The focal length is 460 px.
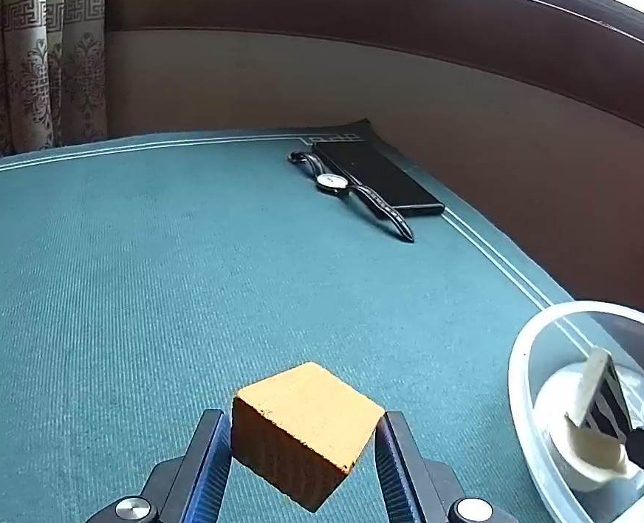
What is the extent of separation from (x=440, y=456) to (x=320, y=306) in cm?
12.6

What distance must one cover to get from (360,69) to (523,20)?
9.08 inches

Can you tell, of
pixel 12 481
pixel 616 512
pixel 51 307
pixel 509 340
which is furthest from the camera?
pixel 509 340

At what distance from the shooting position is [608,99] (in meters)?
0.489

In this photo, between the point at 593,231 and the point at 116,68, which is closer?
the point at 593,231

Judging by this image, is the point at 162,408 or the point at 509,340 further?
the point at 509,340

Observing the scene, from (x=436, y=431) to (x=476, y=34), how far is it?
0.497 meters

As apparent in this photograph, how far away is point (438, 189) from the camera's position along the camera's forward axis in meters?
0.484

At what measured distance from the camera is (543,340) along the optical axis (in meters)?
0.263

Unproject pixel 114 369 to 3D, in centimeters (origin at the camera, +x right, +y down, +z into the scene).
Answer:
(-11.5, 5.8, 22.8)

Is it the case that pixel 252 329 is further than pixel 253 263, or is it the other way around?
pixel 253 263

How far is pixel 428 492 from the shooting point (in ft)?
0.253

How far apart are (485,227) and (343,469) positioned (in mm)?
386

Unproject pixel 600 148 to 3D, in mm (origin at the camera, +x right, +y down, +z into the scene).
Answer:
(382, -162, 525)

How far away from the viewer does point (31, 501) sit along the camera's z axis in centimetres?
15.2

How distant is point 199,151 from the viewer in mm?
485

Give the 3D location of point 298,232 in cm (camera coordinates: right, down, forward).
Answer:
(-1.9, -2.4, 37.0)

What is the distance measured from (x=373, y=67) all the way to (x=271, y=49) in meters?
0.147

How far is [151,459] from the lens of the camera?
0.612 ft

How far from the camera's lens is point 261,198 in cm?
41.3

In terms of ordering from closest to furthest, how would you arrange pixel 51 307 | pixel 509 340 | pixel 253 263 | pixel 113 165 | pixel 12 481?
1. pixel 12 481
2. pixel 51 307
3. pixel 509 340
4. pixel 253 263
5. pixel 113 165

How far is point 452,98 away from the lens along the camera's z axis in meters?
0.564

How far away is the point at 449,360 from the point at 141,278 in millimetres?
211
